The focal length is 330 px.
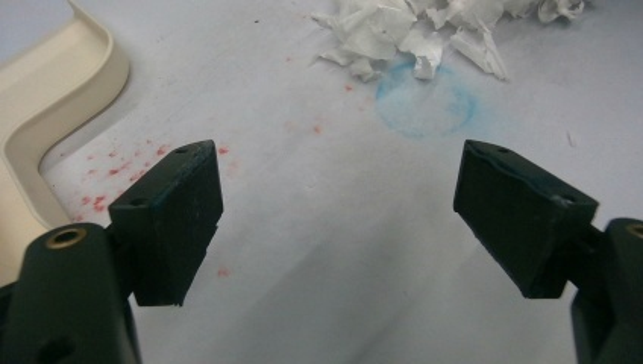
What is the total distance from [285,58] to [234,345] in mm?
143

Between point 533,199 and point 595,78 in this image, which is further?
point 595,78

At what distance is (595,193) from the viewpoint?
12.3 centimetres

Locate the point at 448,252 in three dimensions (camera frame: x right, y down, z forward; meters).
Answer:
(0.046, 0.026, 0.120)

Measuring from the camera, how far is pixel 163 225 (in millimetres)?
73

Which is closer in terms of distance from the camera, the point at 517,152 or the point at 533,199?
the point at 533,199

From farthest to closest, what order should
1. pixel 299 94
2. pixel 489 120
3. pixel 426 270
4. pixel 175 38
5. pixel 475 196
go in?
pixel 175 38
pixel 299 94
pixel 489 120
pixel 426 270
pixel 475 196

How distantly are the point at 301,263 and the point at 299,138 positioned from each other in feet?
0.192

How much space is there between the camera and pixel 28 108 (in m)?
0.190

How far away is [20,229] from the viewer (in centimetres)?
14.7

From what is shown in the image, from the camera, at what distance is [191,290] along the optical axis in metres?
0.125

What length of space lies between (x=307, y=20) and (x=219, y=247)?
14.2 centimetres

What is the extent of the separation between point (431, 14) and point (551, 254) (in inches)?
6.14

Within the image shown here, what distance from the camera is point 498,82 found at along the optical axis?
0.506 feet

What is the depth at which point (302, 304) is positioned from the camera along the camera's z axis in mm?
118

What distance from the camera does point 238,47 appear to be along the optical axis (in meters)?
0.193

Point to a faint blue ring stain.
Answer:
(425,99)

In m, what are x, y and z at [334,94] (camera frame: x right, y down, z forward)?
(0.006, -0.044, 0.164)
